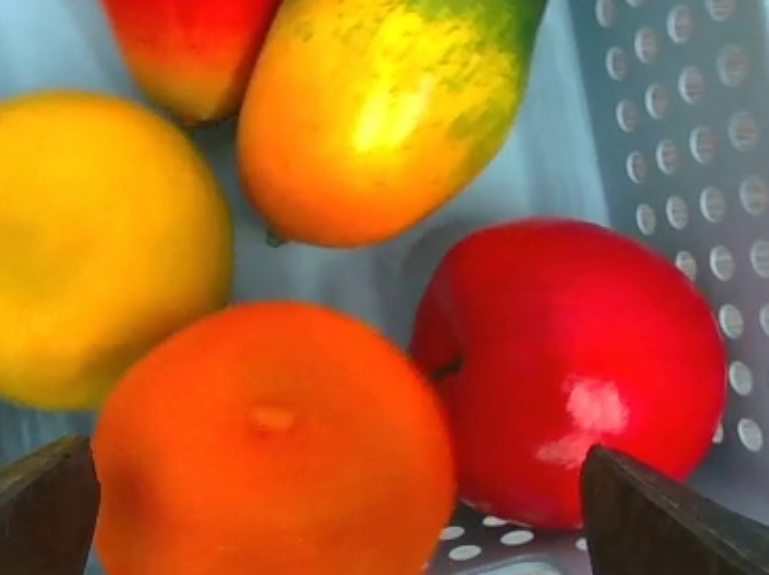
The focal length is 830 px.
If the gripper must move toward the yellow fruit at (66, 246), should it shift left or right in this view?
Left.
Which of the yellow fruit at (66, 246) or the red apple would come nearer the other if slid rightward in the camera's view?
The yellow fruit.
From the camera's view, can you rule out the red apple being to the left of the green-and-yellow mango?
Yes.
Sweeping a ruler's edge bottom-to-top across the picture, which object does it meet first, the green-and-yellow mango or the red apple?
The red apple.
